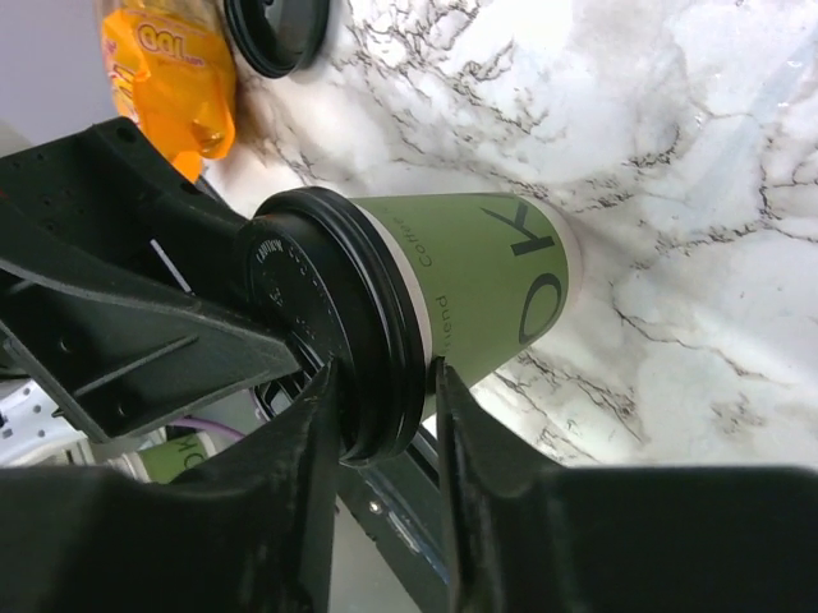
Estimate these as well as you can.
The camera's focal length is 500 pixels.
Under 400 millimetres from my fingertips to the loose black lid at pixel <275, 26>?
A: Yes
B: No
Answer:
A
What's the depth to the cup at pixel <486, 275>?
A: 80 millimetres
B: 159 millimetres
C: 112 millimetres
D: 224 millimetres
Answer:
B
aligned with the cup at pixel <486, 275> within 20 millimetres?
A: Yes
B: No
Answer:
B
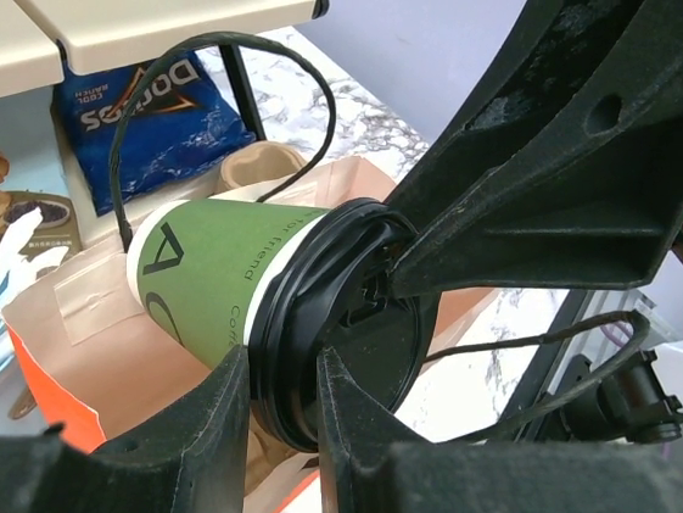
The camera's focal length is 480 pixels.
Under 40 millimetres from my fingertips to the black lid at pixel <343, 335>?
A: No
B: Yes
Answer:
B
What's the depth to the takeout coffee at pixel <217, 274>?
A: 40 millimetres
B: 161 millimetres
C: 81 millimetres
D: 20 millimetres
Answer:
B
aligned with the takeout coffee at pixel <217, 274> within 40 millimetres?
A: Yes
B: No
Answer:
A
